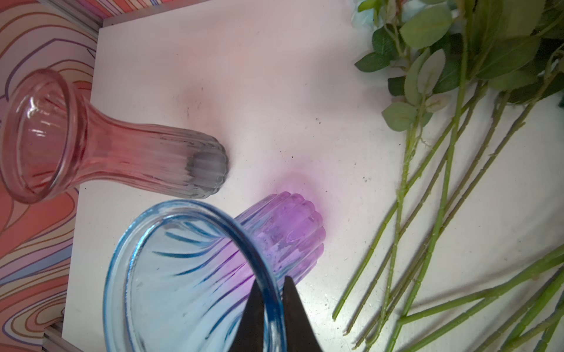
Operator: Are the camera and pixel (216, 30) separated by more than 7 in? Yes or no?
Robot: Yes
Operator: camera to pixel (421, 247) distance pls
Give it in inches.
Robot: Approx. 9.4 in
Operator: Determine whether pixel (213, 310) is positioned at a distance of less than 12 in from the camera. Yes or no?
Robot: Yes
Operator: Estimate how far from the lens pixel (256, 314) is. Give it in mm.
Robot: Approx. 70 mm
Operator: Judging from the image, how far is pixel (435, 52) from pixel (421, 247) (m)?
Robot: Approx. 0.206 m
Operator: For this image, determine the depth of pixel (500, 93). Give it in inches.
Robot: Approx. 8.9 in
